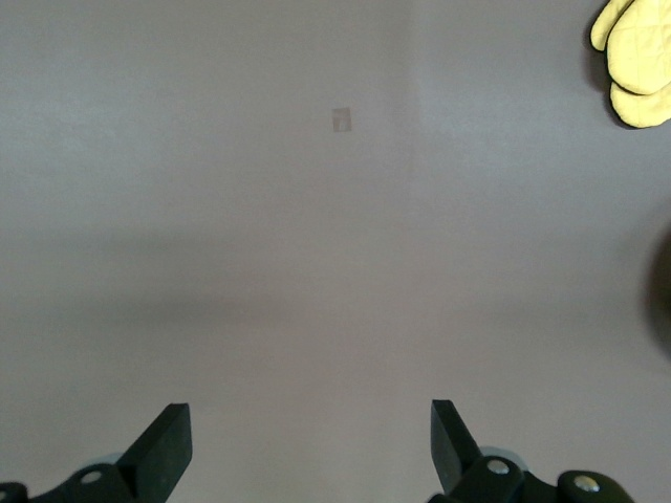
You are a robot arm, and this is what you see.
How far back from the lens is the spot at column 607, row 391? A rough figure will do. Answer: approx. 61 cm
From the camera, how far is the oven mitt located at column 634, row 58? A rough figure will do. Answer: approx. 49 cm
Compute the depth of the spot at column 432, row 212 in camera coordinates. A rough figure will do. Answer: approx. 55 cm
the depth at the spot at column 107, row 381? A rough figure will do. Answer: approx. 58 cm
